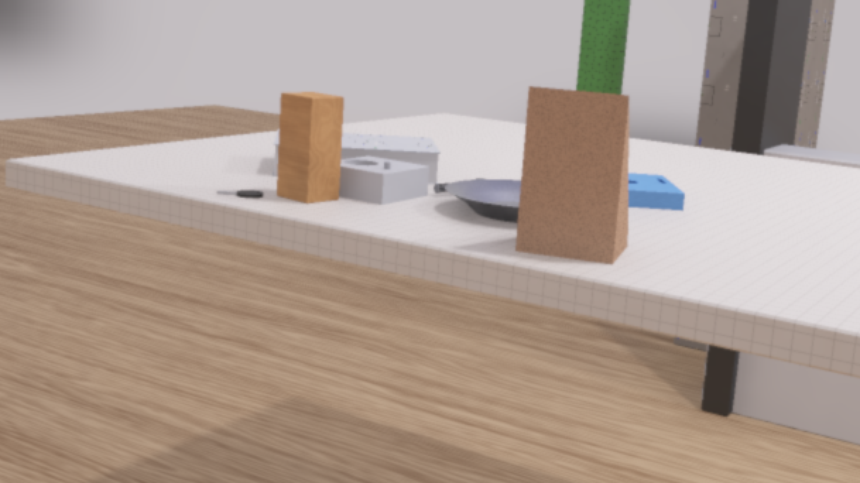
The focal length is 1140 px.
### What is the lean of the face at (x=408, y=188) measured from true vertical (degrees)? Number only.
0

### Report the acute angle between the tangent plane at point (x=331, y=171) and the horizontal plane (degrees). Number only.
90

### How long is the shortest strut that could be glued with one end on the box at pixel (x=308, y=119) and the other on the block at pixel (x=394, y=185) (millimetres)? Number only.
9

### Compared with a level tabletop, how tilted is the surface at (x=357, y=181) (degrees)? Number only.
90

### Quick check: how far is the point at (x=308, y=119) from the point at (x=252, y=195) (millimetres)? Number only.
90

